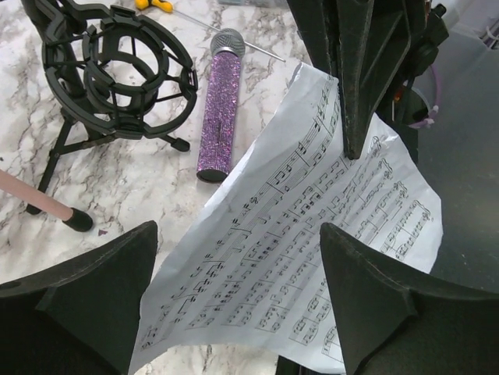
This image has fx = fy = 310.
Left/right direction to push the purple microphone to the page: right.
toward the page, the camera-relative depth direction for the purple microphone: closer
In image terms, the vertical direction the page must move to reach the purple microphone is up.
